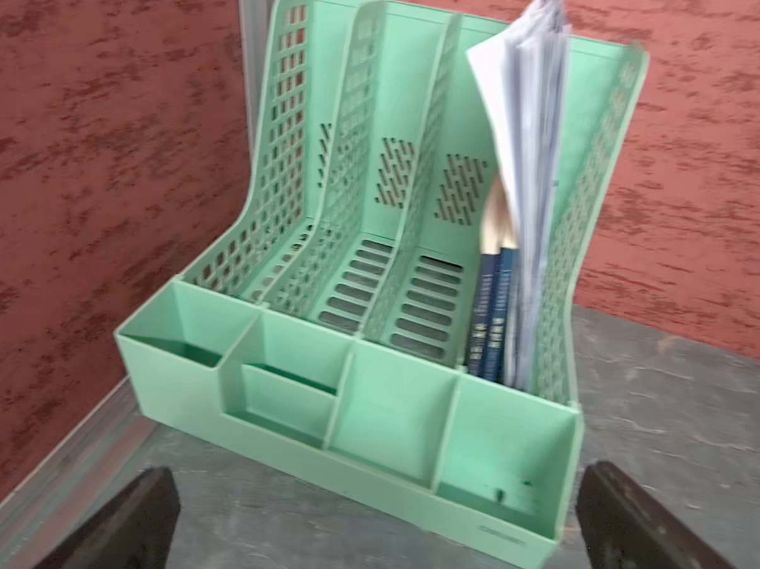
| range to the green file organizer @ (292, 352) from gripper tips | 10.1 inches. |
